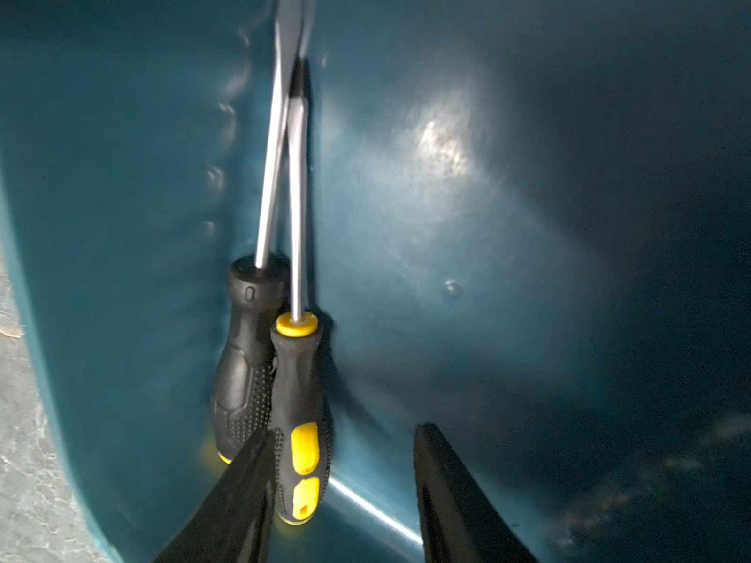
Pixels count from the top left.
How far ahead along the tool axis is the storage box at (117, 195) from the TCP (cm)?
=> 1.0
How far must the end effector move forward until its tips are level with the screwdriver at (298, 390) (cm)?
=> 1.7
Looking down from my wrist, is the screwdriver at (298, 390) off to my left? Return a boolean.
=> true
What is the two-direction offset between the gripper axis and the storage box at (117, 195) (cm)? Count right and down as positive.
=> [-5.7, -7.0]
